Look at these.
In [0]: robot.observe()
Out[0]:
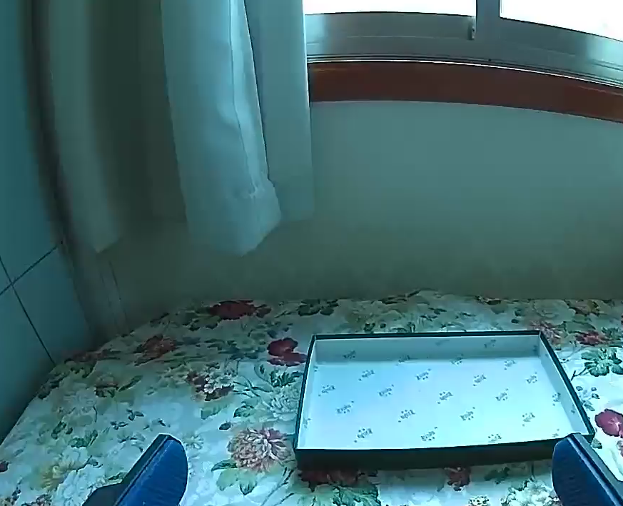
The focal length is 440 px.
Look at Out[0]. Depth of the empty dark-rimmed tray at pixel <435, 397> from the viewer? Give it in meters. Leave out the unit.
0.502

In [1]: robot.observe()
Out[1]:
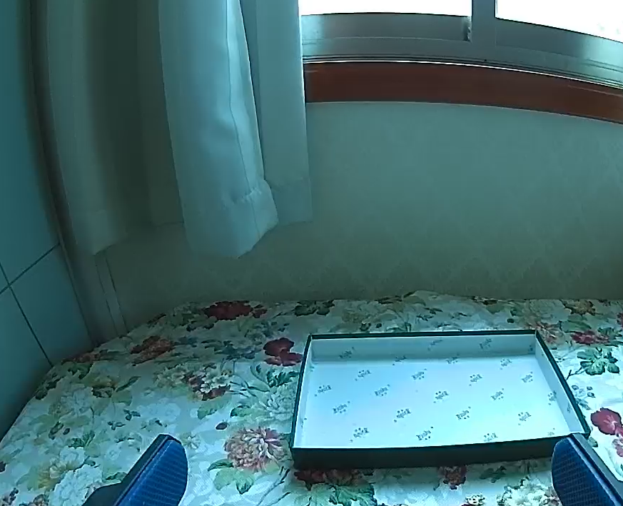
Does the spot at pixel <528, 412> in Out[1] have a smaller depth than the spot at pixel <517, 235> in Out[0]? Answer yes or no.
Yes

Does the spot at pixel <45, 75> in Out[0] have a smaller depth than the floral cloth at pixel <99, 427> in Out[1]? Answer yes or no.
No

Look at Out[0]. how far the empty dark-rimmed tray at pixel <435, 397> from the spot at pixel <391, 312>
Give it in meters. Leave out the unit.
0.220

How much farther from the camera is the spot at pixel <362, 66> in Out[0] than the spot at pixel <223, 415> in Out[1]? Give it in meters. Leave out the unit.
0.166

